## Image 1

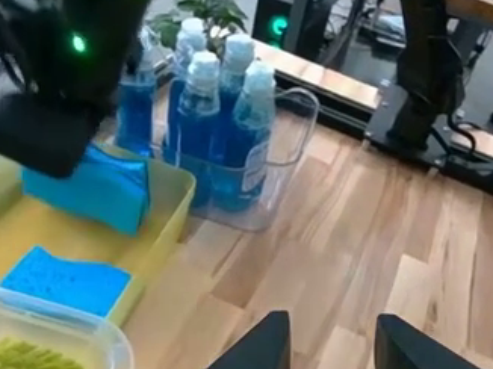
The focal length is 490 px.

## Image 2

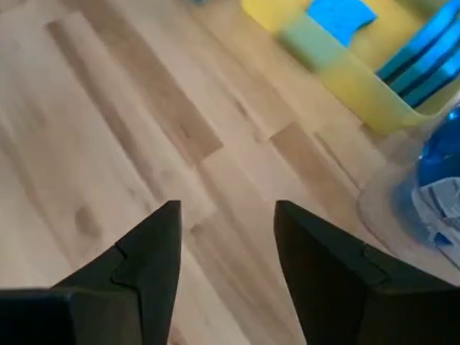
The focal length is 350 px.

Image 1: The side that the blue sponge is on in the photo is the left.
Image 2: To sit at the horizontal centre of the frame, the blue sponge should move left.
